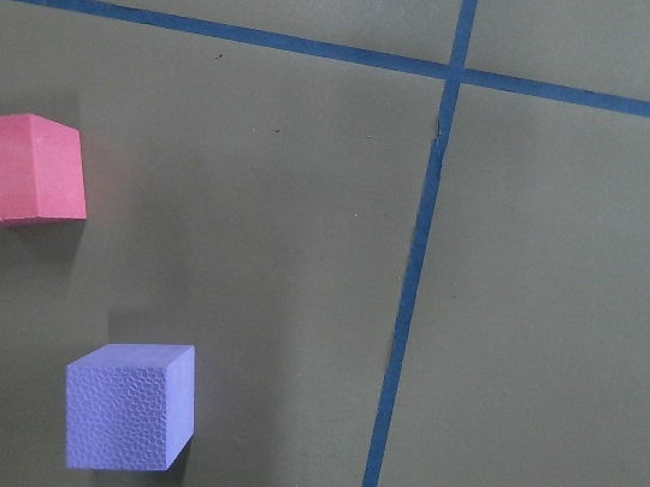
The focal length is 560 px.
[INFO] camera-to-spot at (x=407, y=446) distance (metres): 0.38
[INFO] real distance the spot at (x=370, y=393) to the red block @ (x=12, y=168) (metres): 0.27
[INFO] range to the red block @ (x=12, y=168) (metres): 0.33
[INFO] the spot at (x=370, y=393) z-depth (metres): 0.38
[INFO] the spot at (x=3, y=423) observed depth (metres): 0.39
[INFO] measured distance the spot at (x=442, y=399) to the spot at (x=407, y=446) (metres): 0.04
